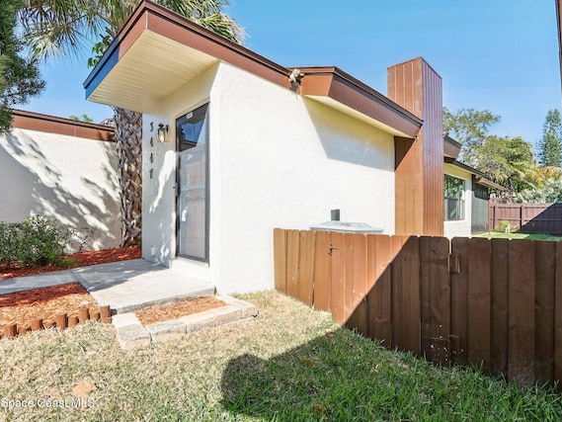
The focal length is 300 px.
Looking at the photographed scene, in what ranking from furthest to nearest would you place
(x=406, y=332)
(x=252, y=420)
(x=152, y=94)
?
(x=152, y=94) → (x=406, y=332) → (x=252, y=420)

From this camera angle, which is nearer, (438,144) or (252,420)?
(252,420)

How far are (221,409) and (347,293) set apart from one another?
1.81m

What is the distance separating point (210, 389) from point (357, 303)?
5.58 feet

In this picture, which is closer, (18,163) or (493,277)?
(493,277)

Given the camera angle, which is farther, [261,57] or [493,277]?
[261,57]

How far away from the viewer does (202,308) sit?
334 cm

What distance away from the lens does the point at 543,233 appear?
626 inches

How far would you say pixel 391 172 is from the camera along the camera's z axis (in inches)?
294

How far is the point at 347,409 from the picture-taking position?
1.85 metres

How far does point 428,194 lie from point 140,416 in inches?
295

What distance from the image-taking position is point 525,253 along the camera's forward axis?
83.5 inches

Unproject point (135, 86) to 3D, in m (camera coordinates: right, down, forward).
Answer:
(-2.33, -2.00, 4.76)

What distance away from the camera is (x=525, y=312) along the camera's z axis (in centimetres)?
212

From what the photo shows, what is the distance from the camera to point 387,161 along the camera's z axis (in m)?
7.32

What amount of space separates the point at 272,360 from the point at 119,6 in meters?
7.35

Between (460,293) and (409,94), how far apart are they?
6339mm

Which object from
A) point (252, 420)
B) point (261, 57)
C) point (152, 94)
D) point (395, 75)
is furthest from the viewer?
point (395, 75)

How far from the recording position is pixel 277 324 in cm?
312

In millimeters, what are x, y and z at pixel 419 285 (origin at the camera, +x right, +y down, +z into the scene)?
(1211, 649, 2636)

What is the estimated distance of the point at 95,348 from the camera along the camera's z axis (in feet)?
7.90

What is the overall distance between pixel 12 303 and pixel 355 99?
567 cm

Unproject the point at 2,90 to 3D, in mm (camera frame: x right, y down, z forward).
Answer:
(-3066, -1327, 3239)
